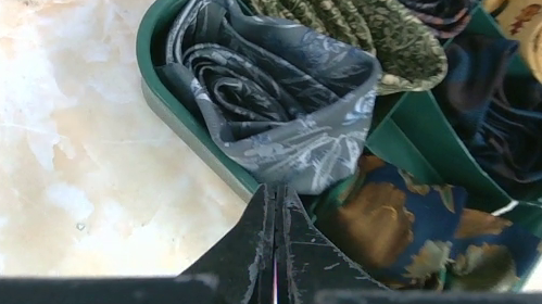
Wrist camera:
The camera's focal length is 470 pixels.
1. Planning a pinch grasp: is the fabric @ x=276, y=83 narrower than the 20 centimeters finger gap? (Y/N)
Y
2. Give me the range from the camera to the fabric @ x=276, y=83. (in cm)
23.3
